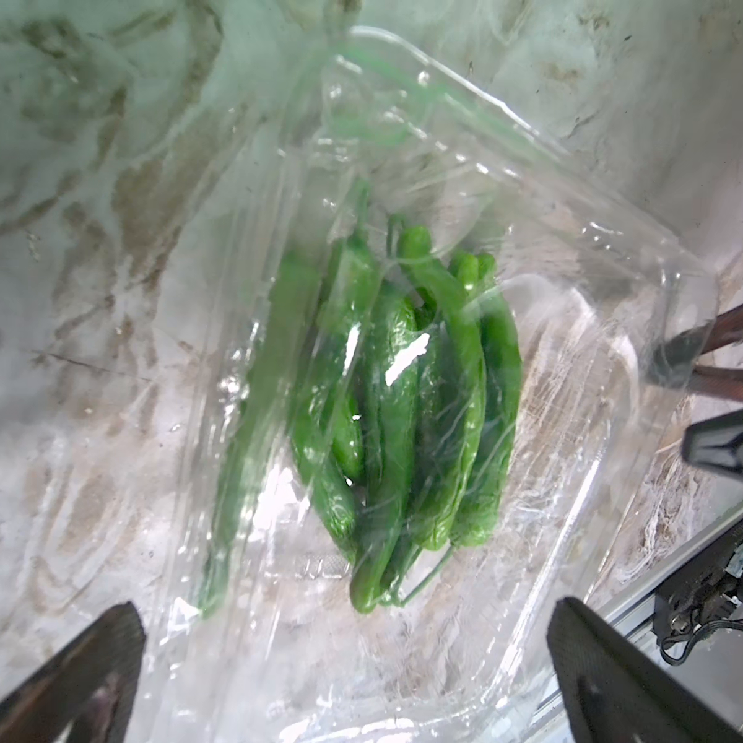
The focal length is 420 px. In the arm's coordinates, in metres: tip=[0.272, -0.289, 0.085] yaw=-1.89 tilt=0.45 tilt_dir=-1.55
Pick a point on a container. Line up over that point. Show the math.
Container: at (275, 664)
Going straight down, the gripper lands at: (271, 470)
Error right in the picture ≈ -0.003 m
Error up in the picture ≈ -0.094 m
Picture right, in the arm's axes = (cos(yaw), sin(yaw)) = (cos(-1.89), sin(-1.89)) = (-0.314, -0.949)
Picture up, in the arm's axes = (-sin(yaw), cos(yaw)) = (0.949, -0.314)
Move = error right · picture right + error up · picture up = -0.003 · (-0.314, -0.949) + (-0.094) · (0.949, -0.314) = (-0.088, 0.032) m
Target = tip + move = (0.272, -0.289) + (-0.088, 0.032) = (0.184, -0.257) m
Length of the move = √((-0.088)² + 0.032²) = 0.094 m
Lined up to begin with (within 0.02 m)? 0.094 ≥ 0.02, so no
